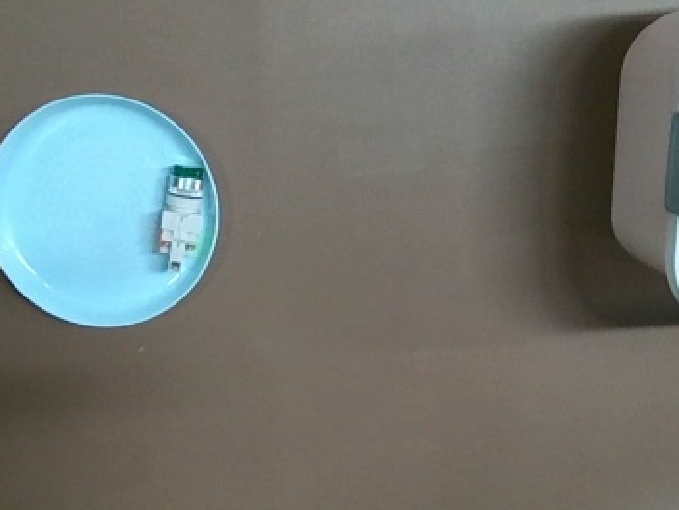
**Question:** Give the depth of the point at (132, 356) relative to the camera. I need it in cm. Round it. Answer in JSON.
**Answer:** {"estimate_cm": 62}

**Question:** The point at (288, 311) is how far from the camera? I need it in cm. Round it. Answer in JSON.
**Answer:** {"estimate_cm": 63}

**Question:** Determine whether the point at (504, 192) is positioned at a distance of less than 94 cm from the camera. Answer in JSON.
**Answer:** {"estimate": true}

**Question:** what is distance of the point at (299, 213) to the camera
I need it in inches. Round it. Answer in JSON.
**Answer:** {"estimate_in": 24}

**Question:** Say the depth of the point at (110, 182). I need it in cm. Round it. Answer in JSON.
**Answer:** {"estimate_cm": 58}

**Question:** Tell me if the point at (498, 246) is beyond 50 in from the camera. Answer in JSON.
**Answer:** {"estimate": false}

